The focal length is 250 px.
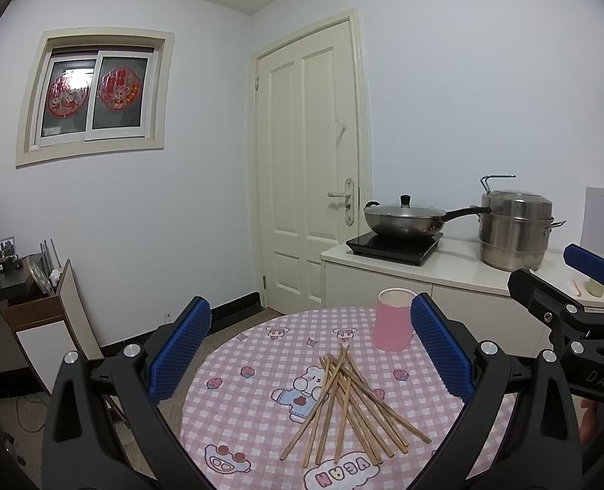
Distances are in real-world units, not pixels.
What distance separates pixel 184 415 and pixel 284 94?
67.75 inches

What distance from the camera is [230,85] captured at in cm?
155.1

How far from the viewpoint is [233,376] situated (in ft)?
1.317

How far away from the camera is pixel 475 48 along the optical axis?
0.647 m

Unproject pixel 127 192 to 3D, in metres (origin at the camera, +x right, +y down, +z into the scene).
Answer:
(-1.051, -0.291, 1.215)

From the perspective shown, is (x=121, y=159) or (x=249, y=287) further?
(x=249, y=287)

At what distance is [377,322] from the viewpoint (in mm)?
467

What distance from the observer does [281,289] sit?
1876 mm

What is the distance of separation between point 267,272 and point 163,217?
888 mm

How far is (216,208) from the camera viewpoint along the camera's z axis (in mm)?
1703

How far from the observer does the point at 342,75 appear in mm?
1142

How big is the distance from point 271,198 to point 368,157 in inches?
31.36

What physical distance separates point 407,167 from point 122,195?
5.159 ft

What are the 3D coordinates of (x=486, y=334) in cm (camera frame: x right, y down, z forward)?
(50.8, 26.3, 53.2)

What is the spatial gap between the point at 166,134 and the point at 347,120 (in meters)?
1.121

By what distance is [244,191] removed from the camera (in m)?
1.850

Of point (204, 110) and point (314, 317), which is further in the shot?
point (204, 110)

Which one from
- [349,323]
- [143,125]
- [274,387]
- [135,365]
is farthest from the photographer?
[143,125]

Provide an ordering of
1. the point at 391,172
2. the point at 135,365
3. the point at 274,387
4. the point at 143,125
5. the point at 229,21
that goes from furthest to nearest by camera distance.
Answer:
1. the point at 229,21
2. the point at 143,125
3. the point at 391,172
4. the point at 274,387
5. the point at 135,365

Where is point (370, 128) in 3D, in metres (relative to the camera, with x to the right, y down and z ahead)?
(0.342, -0.584, 1.133)

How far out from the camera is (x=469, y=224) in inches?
36.53

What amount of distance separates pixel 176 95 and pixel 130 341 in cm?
166.5

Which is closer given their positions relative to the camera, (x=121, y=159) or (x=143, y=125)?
(x=121, y=159)
